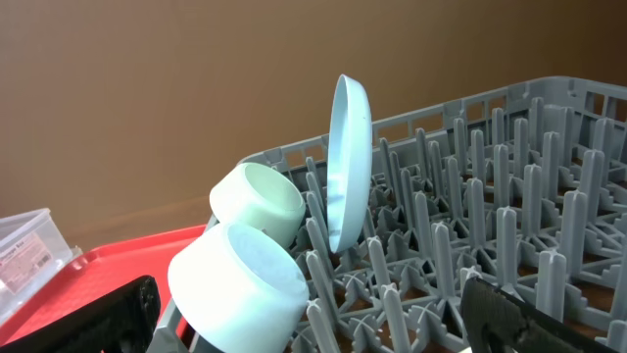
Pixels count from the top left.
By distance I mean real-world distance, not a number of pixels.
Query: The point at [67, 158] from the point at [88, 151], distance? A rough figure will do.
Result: 54 millimeters.
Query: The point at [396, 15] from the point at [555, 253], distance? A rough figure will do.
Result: 447 millimeters.
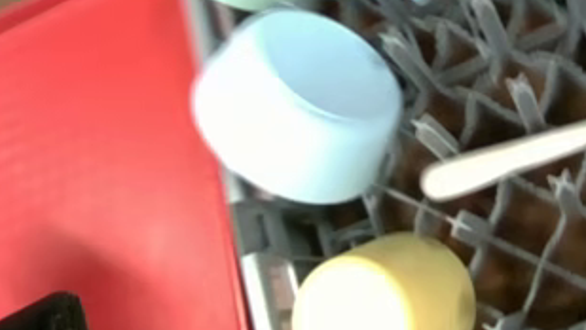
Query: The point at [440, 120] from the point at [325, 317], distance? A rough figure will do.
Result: 167 millimeters.
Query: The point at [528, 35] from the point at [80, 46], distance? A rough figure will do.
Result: 388 millimeters.
